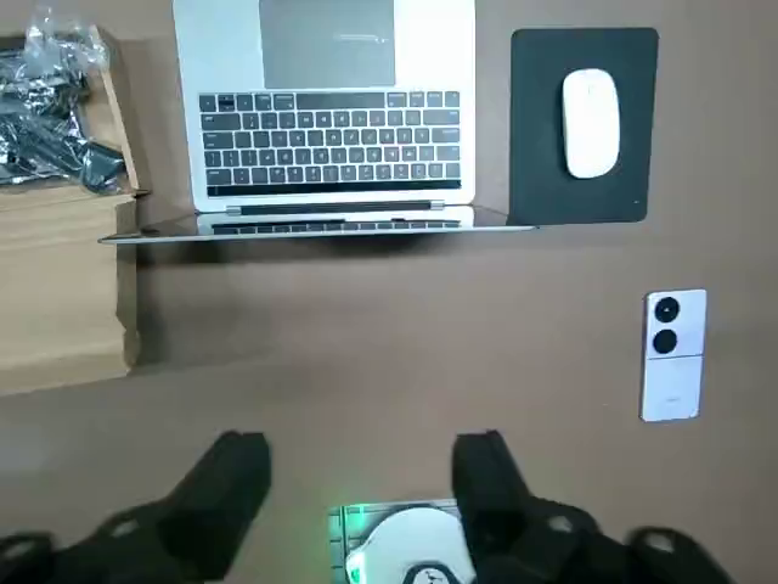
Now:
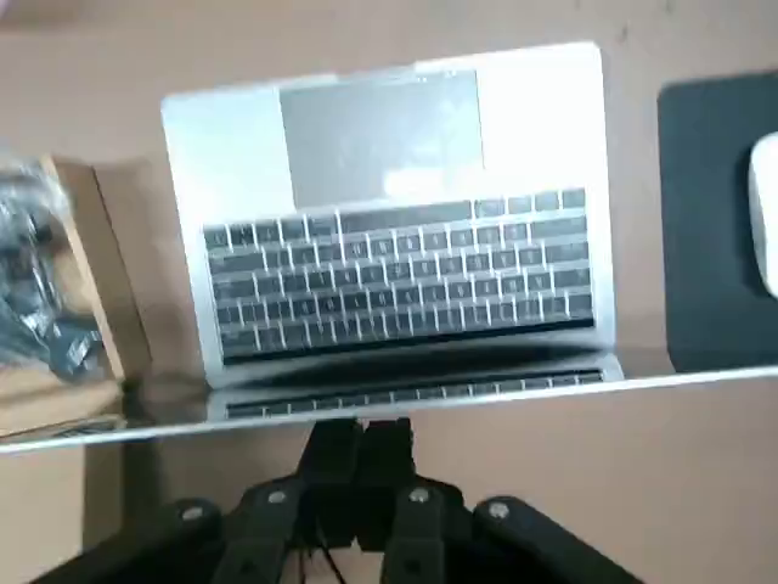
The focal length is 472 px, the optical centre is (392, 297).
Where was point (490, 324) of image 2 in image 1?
[392, 178]
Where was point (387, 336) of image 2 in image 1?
[322, 181]
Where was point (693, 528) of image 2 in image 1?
[519, 333]
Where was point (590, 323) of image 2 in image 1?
[458, 183]
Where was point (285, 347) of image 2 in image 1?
[251, 184]
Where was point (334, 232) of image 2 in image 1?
[291, 108]
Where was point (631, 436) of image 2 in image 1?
[482, 266]
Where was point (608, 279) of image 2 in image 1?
[471, 155]
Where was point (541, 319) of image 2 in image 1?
[426, 177]
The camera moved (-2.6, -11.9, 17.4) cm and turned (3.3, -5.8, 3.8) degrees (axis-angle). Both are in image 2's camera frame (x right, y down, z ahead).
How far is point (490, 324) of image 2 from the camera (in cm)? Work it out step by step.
Same point in image 1: (392, 178)
Lens distortion: small
With the camera's turn undone = (392, 178) rotated by (-3.3, 5.8, -3.8) degrees = (433, 205)
Parallax in y = 205 - 324 = -119 px
Pixels from centre = 205 - 297 = -92 px
Depth = (focal length * move down - pixels from centre * move ahead) / parallax = (472 * (-11.9) - (-92) * 17.4) / (-119) = (-5616.8 - (-1600.8)) / (-119) = -4016 / (-119) = 33.7 cm
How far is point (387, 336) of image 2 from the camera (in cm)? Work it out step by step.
Same point in image 1: (322, 181)
Lens distortion: small
With the camera's turn undone = (322, 181) rotated by (-3.3, 5.8, -3.8) degrees = (364, 214)
Parallax in y = 214 - 336 = -122 px
Pixels from centre = 214 - 297 = -83 px
Depth = (focal length * move down - pixels from centre * move ahead) / parallax = (472 * (-11.9) - (-83) * 17.4) / (-122) = (-5616.8 - (-1444.2)) / (-122) = -4172.6 / (-122) = 34.2 cm
